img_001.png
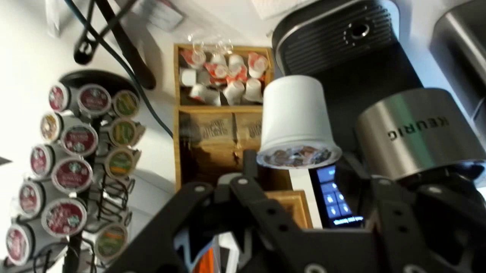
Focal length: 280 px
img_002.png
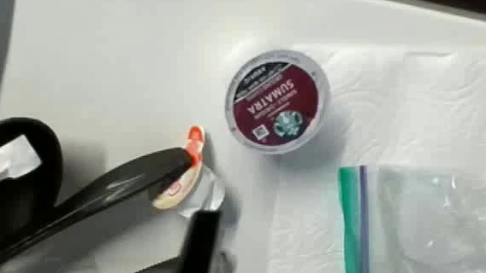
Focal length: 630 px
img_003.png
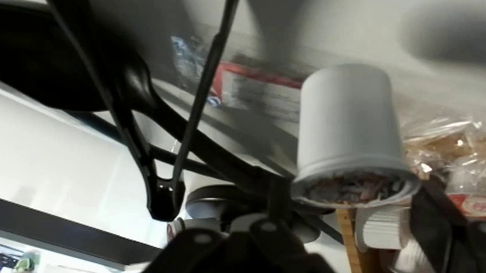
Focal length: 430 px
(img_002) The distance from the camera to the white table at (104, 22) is 11.9 in.
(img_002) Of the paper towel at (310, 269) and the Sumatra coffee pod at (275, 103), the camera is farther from the paper towel.
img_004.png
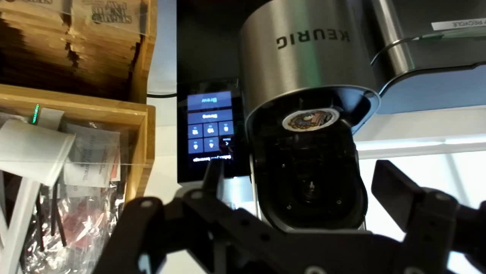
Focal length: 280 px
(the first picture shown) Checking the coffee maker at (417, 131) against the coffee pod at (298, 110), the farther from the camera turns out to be the coffee maker.
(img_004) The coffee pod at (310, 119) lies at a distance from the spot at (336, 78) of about 2.5 in.
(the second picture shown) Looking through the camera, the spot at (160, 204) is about 13.1 in away.
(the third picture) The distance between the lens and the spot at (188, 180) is 15.9 in.
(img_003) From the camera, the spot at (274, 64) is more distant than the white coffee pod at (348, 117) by 2.4 in.
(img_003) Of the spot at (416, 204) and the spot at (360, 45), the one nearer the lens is the spot at (416, 204).
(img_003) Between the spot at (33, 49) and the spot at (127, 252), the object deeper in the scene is the spot at (127, 252).
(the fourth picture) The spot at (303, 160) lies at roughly 11.5 in from the camera.
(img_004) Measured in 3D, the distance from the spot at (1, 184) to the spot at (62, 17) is 6.3 in.
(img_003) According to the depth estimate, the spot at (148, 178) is 11.6 in from the camera.
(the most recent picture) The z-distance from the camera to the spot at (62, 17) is 10.4 in.
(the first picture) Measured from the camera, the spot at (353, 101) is 18.1 in away.
